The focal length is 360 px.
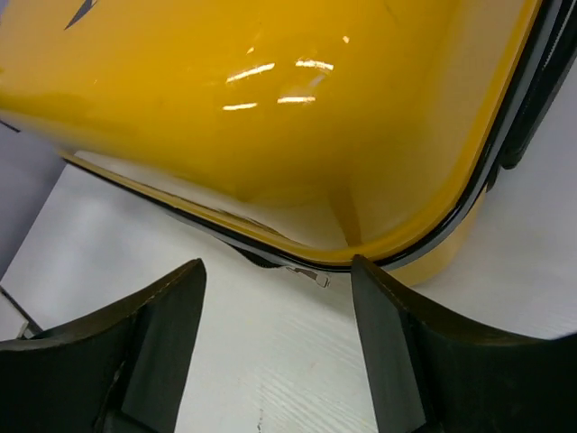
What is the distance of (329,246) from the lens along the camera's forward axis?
0.163 meters

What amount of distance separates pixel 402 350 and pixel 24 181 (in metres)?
0.744

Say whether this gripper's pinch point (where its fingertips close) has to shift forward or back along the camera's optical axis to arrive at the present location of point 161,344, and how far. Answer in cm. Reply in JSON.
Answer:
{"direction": "back", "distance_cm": 4.9}

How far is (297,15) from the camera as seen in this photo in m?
0.111

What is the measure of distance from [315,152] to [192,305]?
0.071m

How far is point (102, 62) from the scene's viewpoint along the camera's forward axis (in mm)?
165

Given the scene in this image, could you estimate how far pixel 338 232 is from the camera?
14.7 centimetres

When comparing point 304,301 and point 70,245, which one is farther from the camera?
point 70,245

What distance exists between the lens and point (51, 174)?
2.148ft

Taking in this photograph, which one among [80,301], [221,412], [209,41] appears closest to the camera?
[209,41]

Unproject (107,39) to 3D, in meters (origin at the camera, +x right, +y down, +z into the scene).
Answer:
(-0.089, -0.088, 0.172)

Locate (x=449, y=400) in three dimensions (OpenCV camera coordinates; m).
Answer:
(0.027, 0.031, 0.061)

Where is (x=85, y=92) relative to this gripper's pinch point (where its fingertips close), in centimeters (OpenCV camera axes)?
(-8.9, -7.8, 1.4)

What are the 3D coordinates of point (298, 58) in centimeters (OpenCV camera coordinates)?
(0.3, -4.8, 10.7)

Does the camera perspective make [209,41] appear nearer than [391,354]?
No

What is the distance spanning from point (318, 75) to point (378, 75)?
17mm

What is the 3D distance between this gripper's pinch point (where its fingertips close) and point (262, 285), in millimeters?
195

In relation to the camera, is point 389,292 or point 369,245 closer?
point 389,292

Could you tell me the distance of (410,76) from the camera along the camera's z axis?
0.105m

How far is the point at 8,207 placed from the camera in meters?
0.618

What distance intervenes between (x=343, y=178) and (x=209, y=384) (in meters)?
0.283

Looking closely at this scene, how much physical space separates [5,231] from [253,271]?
0.545 metres

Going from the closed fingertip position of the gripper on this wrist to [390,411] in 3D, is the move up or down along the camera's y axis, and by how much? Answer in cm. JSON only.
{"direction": "down", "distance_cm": 3.2}

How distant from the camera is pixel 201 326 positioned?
0.356m

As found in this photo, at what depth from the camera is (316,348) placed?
11.38 inches

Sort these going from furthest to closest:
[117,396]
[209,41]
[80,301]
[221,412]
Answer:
[80,301] → [221,412] → [209,41] → [117,396]

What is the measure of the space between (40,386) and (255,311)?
0.933 ft
